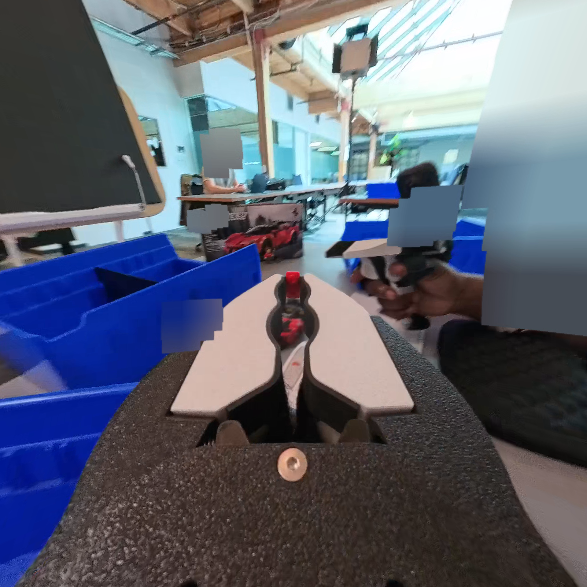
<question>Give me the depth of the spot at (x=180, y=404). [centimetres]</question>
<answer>6.5cm</answer>
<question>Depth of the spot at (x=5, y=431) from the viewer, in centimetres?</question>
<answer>11.9cm</answer>
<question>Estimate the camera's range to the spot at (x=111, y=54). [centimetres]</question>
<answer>365.3cm</answer>
